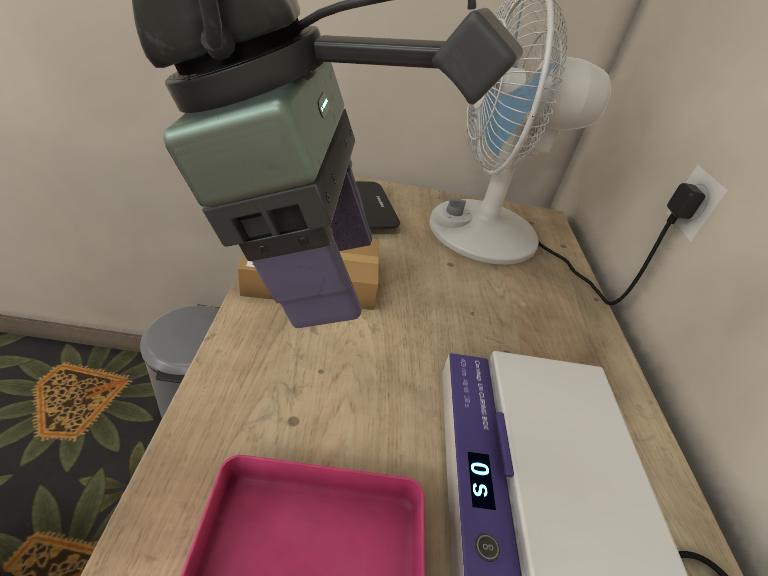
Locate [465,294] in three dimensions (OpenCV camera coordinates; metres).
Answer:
(0.129, 0.010, 0.702)

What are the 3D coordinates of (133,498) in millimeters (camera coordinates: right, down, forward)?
(-228, 191, 402)

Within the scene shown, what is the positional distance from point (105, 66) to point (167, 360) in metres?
0.68

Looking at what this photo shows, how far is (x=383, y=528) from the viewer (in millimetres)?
412

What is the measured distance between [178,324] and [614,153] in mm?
1091

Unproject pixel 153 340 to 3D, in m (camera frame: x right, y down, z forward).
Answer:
(-0.588, 0.134, 1.130)

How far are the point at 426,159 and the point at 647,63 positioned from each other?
18.22 inches

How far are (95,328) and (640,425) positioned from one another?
1.61 meters

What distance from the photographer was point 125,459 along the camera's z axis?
4.148 feet

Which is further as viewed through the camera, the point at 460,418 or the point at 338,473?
the point at 460,418

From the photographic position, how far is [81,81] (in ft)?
3.24

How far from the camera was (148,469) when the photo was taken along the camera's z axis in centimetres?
42.4

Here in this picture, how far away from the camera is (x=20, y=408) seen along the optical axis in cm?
133.2

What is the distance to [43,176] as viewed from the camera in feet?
3.76

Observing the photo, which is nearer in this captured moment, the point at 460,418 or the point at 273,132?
the point at 273,132

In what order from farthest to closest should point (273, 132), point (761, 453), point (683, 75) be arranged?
point (683, 75), point (761, 453), point (273, 132)

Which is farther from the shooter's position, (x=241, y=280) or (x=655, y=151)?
(x=655, y=151)

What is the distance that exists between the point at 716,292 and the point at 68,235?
1.50m

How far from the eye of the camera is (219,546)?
1.249 feet

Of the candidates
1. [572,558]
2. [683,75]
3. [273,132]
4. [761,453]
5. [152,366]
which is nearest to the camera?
[273,132]

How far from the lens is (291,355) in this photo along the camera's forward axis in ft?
1.82

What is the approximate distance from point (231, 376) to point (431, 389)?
24.0 cm

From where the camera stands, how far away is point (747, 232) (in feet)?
1.69
